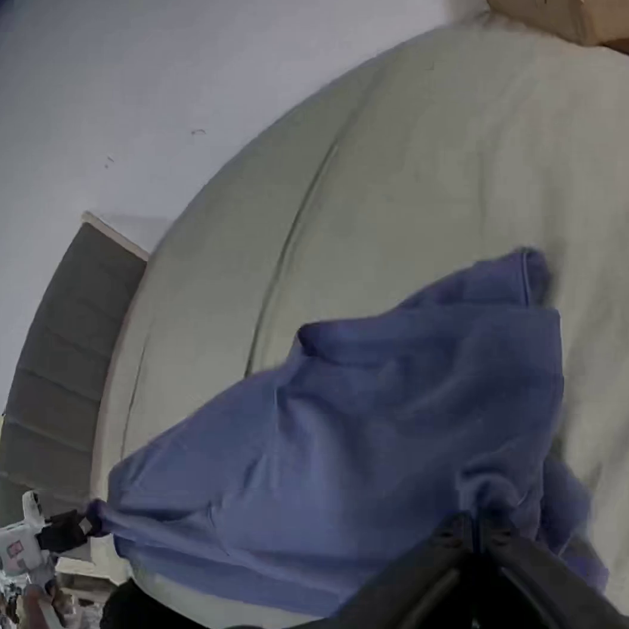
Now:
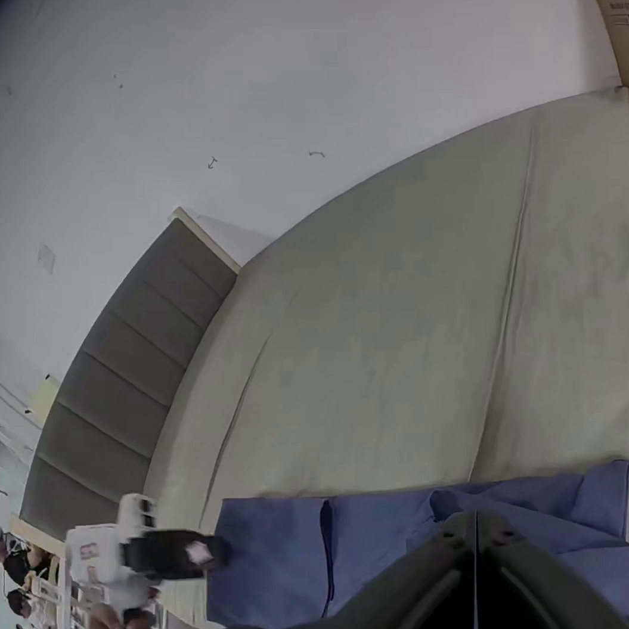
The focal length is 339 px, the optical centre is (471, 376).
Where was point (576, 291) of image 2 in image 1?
[352, 197]
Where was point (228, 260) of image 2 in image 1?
[137, 251]
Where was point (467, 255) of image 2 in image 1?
[287, 193]
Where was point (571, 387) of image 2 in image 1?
[325, 282]
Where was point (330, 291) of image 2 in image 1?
[198, 255]
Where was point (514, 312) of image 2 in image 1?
[303, 230]
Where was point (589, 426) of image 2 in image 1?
[330, 313]
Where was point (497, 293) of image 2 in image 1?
[296, 218]
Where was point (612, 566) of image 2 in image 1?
[329, 442]
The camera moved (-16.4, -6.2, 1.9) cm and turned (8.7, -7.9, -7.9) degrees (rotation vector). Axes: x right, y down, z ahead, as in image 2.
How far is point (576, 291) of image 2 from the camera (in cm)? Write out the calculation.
Match in image 1: (352, 197)
Lens distortion: too large to triangulate
Estimated depth ≈ 32.9 cm
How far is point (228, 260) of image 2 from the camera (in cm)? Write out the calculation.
Match in image 1: (137, 251)
Lens distortion: too large to triangulate
Estimated depth ≈ 106.9 cm
